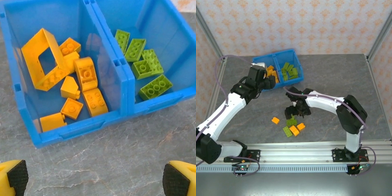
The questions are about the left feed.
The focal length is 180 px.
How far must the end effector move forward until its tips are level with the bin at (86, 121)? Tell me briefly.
Around 17.6 centimeters forward.
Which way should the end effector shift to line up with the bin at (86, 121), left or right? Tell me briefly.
Left, as far as I can tell.
